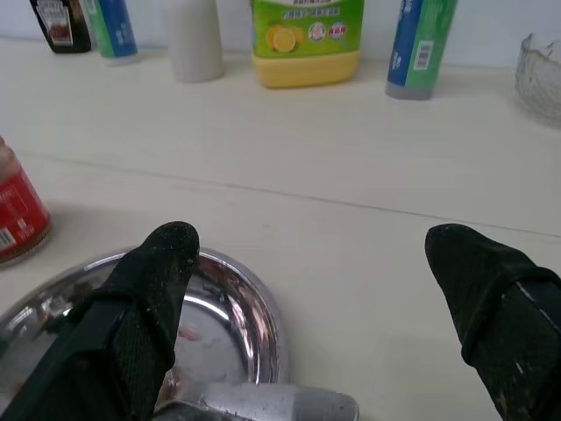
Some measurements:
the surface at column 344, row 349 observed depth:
17 centimetres
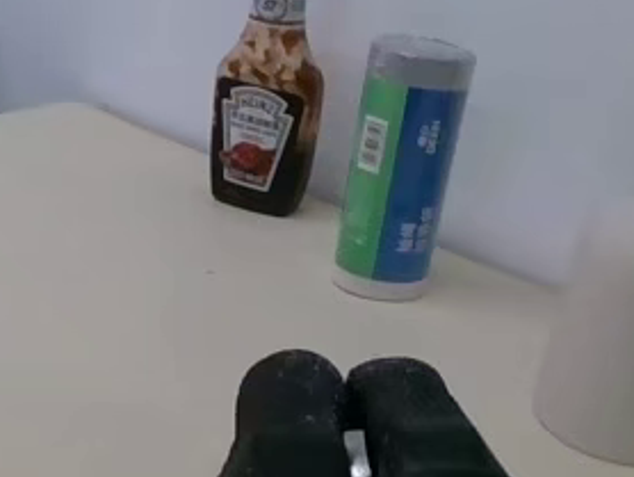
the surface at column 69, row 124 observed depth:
76 centimetres
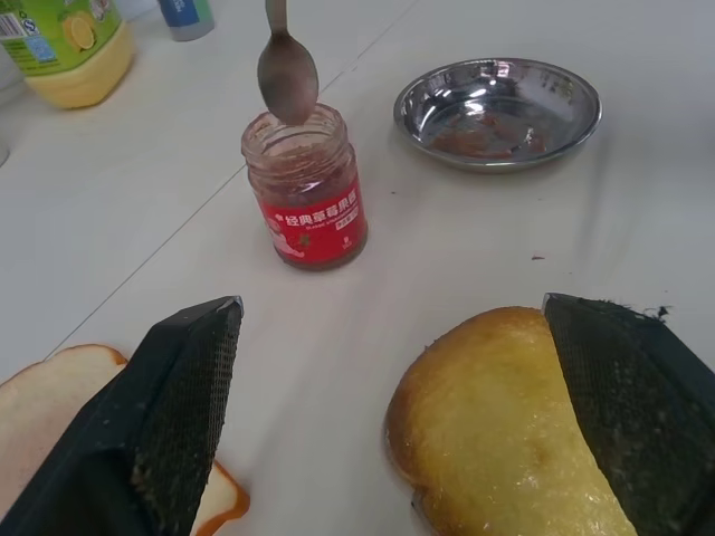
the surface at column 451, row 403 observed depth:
18 centimetres
